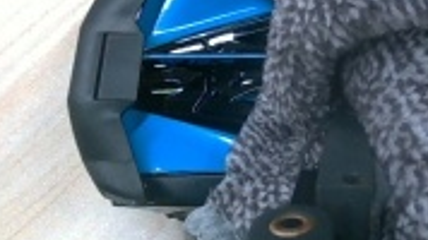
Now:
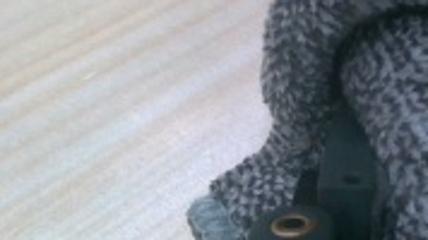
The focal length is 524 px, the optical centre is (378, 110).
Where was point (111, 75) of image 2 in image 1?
out of view
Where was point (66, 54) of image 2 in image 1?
out of view
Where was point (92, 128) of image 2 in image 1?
out of view
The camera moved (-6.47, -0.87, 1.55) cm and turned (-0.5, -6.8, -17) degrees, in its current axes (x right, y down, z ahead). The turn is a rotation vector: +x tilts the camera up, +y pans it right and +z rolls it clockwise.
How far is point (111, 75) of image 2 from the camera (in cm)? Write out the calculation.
In image 1: out of view, so can't triangulate
Estimated depth: about 12.6 cm
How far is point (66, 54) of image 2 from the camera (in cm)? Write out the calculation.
In image 1: out of view, so can't triangulate
Estimated depth: about 12.6 cm
